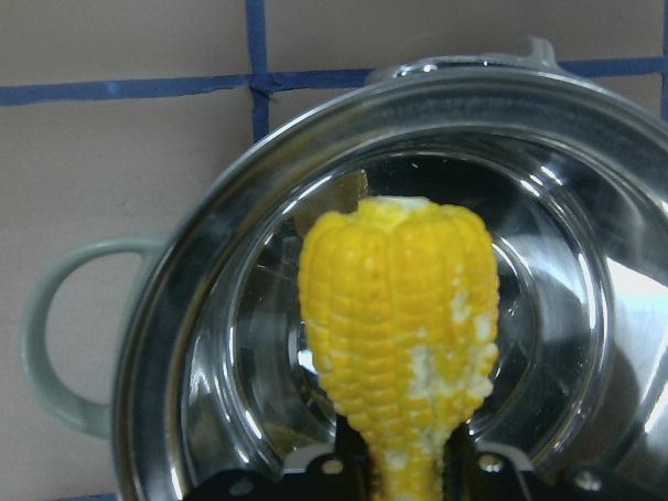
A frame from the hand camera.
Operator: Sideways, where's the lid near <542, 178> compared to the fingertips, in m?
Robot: That's 0.074 meters right.
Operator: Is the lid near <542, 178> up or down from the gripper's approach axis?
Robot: Move up.
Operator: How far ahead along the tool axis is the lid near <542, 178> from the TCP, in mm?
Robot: Still 87 millimeters.
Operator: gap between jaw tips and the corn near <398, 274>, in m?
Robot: roughly 0.067 meters
